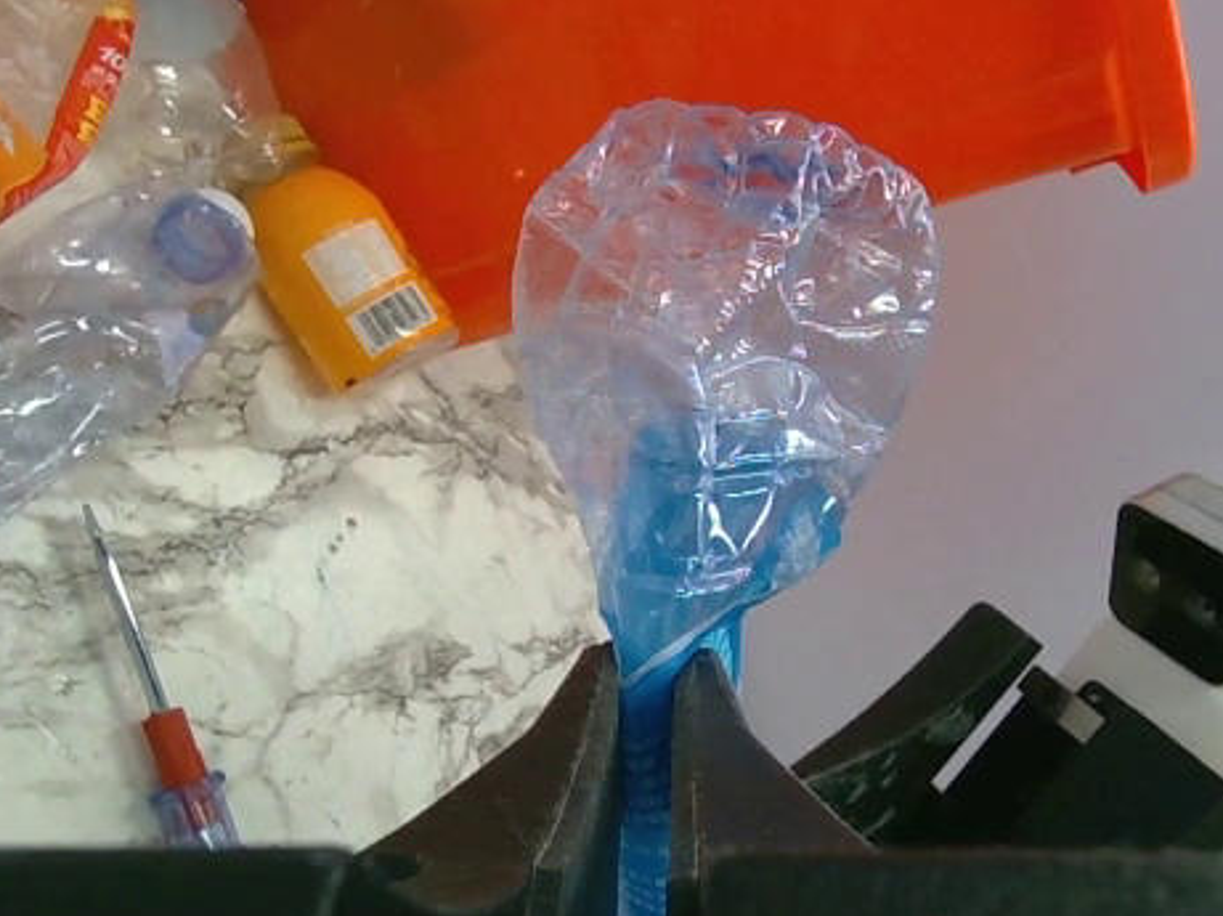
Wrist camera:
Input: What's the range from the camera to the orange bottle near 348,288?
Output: The range from the camera to the orange bottle near 348,288 is 17.0 in.
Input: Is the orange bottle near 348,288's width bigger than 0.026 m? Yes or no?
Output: yes
